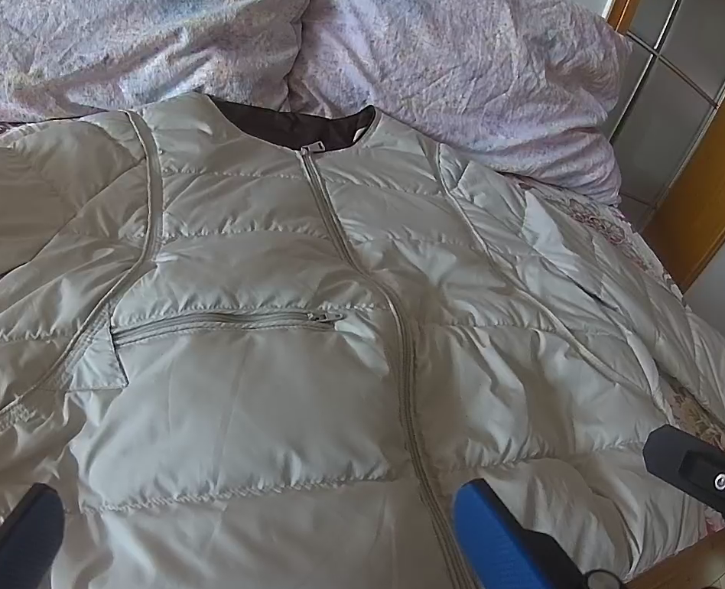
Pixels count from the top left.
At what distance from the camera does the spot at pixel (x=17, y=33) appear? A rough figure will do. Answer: Around 37 cm.
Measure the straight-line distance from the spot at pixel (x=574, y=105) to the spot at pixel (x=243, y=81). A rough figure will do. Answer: Best guess: 49 cm.
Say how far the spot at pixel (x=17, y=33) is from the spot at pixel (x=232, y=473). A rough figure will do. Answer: Somewhere around 54 cm.
